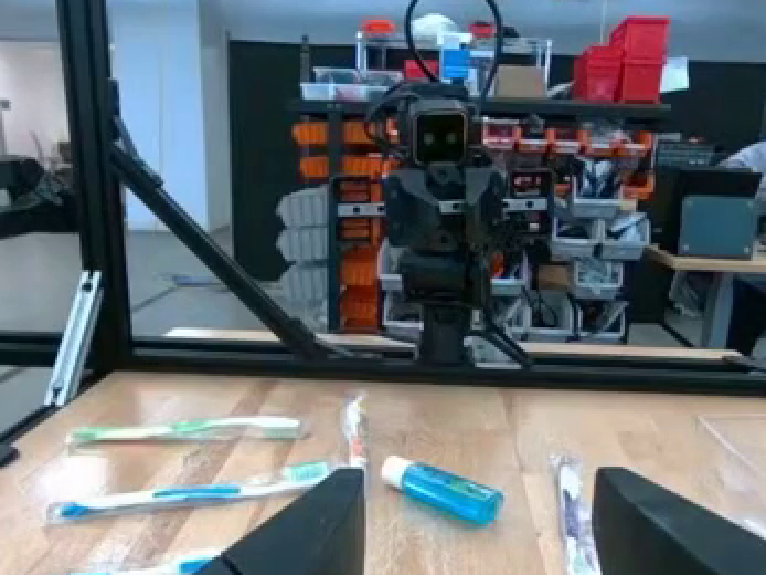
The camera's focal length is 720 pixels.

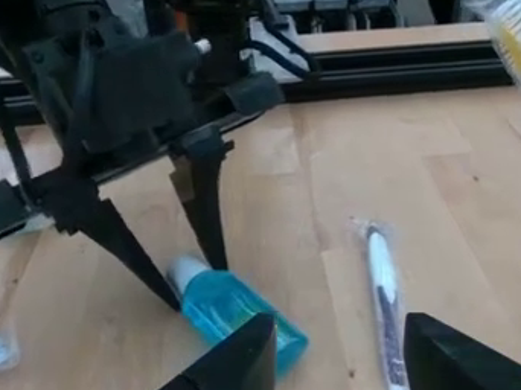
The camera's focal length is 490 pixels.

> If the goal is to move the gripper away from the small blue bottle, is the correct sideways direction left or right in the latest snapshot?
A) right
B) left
A) right
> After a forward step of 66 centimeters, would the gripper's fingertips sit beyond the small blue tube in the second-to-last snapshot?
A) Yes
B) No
A) Yes
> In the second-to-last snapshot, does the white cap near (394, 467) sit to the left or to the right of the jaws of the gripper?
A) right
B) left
B) left
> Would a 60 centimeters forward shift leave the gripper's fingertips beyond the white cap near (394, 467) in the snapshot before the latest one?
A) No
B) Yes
B) Yes
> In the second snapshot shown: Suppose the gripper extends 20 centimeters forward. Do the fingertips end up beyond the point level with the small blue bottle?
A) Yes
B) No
A) Yes
